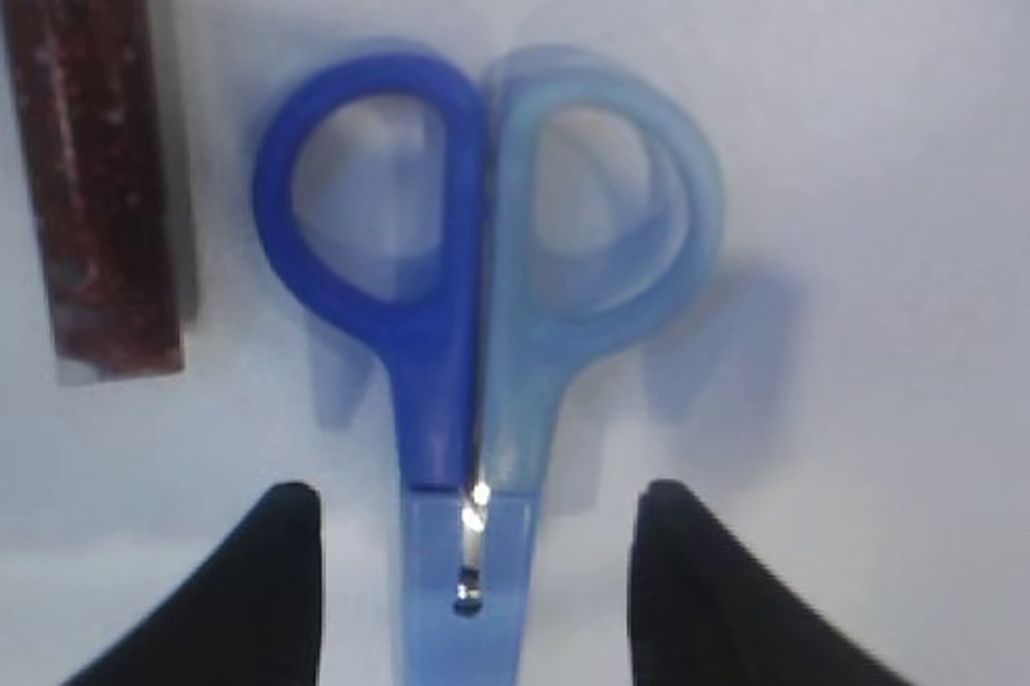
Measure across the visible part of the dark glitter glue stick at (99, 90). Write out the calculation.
Real size ≈ 1.3 cm
Endpoints: (17, 100), (152, 85)
Size in pixels = sqrt((152 - 17)^2 + (100 - 85)^2) = 136 px
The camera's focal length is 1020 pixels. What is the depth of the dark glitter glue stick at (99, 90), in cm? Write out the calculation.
Depth = focal length * real size / size in pixels = 1020 * 1.3 / 136 = 9.8 cm
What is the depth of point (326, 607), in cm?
14.6
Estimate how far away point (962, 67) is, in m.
0.114
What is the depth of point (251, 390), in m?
0.131
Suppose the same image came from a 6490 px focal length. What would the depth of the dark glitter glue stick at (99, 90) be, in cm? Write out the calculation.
Depth = focal length * real size / size in pixels = 6490 * 1.3 / 136 = 62.0 cm
